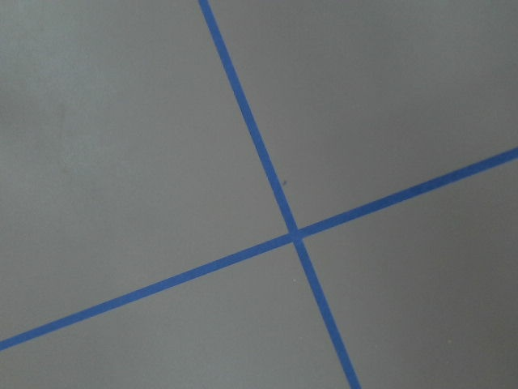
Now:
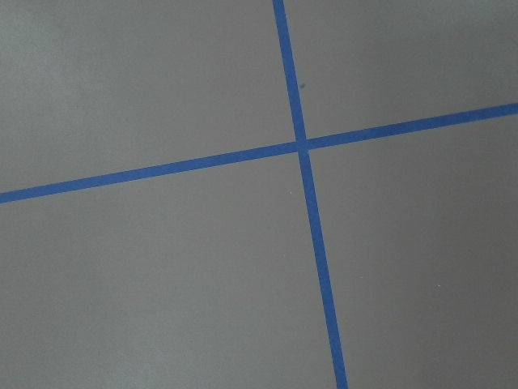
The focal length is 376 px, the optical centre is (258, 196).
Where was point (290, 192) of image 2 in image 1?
[293, 280]
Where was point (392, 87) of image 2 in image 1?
[364, 167]
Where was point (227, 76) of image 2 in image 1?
[216, 187]
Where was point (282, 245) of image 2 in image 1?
[296, 330]
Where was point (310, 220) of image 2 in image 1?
[317, 302]
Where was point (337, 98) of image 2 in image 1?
[317, 187]
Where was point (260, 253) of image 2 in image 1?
[278, 341]
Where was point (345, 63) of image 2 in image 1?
[318, 155]
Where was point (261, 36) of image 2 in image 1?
[238, 146]
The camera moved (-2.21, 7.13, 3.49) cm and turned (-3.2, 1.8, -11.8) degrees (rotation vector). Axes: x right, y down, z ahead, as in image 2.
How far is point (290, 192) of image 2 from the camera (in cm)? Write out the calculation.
Same point in image 1: (293, 280)
Lens distortion: small
Without the rotation = (293, 280) rotated by (3.2, -1.8, 11.8) degrees = (265, 262)
Shift in y = 262 - 192 = 70 px
Pixels from centre = 262 - 196 = 66 px
Depth = (focal length * move down - pixels from centre * move ahead) / shift = (376 * 7.13 - 66 * 3.49) / 70 = (2680.88 - 230.34) / 70 = 2450.54 / 70 = 35.0 cm
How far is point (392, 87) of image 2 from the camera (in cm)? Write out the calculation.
Same point in image 1: (364, 167)
Lens distortion: small
Without the rotation = (364, 167) rotated by (3.2, -1.8, 11.8) degrees = (358, 167)
Shift in y = 167 - 87 = 80 px
Pixels from centre = 167 - 196 = -29 px
Depth = (focal length * move down - pixels from centre * move ahead) / shift = (376 * 7.13 - (-29) * 3.49) / 80 = (2680.88 - (-101.21)) / 80 = 2782.09 / 80 = 34.8 cm
